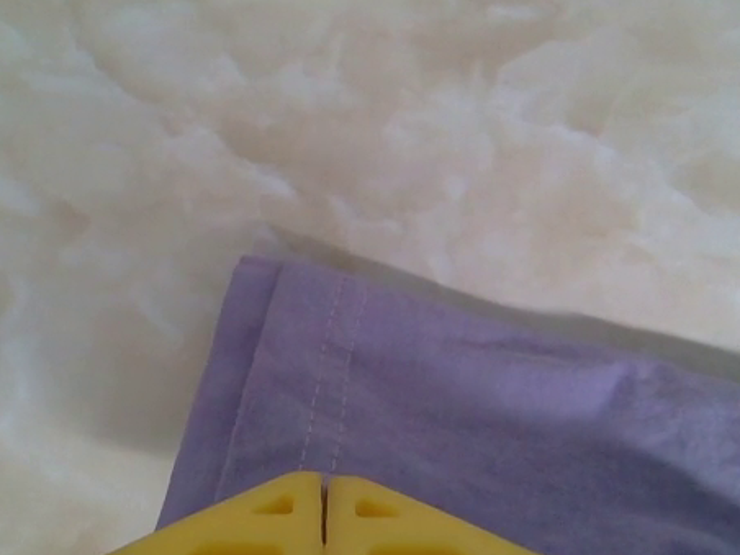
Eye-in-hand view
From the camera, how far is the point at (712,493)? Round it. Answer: 7 inches
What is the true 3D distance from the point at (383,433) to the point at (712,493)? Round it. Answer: 3 inches
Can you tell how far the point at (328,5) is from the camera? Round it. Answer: 7 inches
